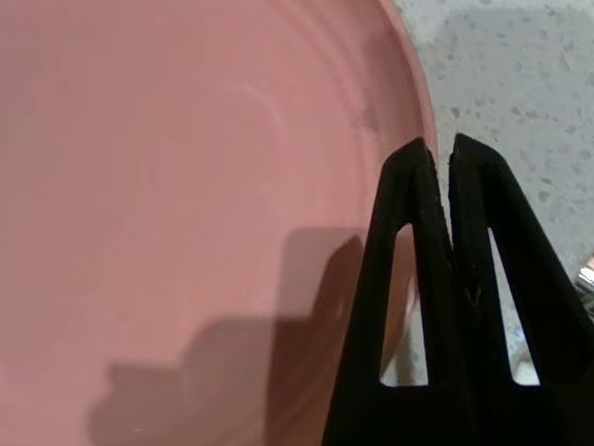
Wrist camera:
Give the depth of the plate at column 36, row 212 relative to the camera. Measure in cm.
20.0 cm.
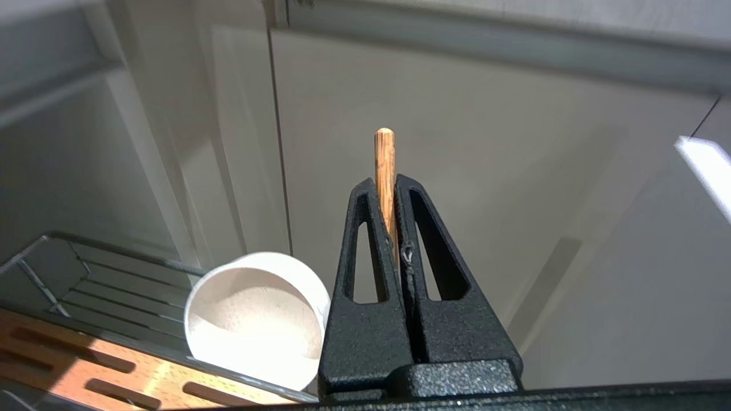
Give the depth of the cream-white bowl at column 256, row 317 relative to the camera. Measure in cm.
35.2 cm.
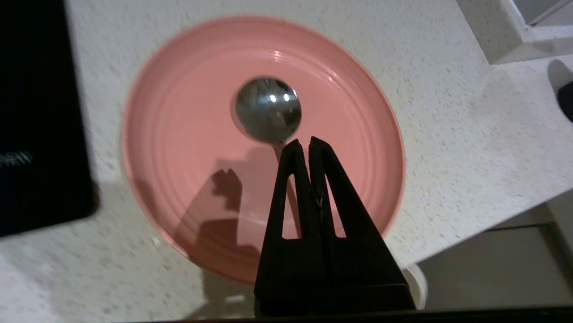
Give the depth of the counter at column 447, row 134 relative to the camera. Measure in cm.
29.0 cm.
